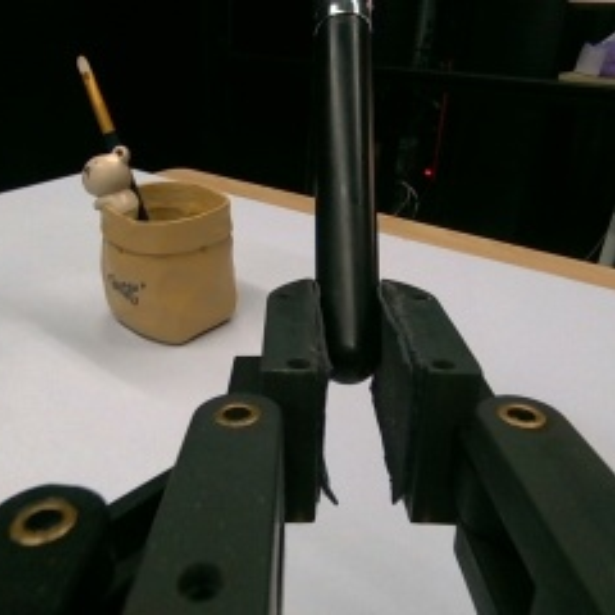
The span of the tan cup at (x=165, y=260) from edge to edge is 7.4 centimeters.
